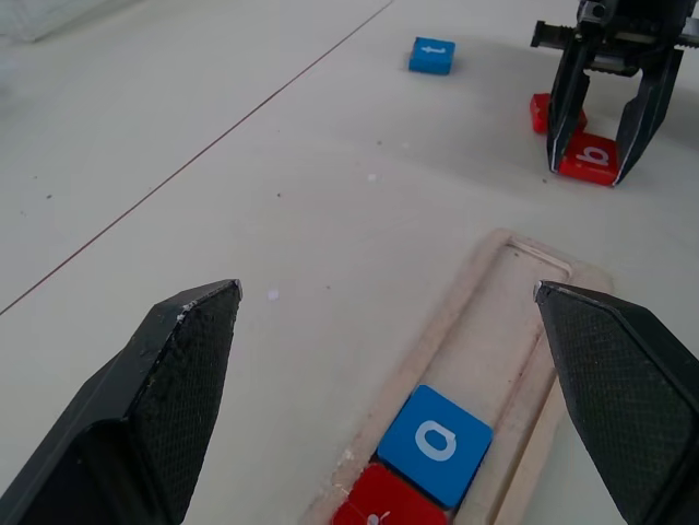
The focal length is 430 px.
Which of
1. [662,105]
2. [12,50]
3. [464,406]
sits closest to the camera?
[464,406]

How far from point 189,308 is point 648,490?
0.078 metres

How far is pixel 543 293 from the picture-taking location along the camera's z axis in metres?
0.097

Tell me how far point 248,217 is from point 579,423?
172 mm

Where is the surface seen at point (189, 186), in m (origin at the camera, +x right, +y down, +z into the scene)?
(-0.086, -0.042, 0.229)

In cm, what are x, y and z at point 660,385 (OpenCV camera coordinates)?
(4.5, 1.8, 6.2)

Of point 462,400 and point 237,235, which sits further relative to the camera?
point 237,235

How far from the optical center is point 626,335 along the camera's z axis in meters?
0.069

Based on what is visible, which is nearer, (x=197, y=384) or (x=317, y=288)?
(x=197, y=384)

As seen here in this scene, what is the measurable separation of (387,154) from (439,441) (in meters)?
0.158

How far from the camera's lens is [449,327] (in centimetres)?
17.7

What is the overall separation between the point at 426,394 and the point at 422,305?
0.041 m

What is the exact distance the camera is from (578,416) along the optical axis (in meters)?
0.084

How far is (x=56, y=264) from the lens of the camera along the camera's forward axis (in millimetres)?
198

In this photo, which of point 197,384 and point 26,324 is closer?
point 197,384

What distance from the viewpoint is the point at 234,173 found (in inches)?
9.25

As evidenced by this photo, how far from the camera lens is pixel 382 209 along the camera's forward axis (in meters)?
0.219

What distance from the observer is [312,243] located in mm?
205

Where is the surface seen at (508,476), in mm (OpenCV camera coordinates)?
(53, 71, 143)

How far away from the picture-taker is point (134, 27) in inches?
13.40

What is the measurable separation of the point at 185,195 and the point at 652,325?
0.211 meters

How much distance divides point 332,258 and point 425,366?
6.6cm

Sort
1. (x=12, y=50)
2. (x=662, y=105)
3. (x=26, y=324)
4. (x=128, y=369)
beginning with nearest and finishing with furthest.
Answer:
(x=128, y=369), (x=26, y=324), (x=662, y=105), (x=12, y=50)
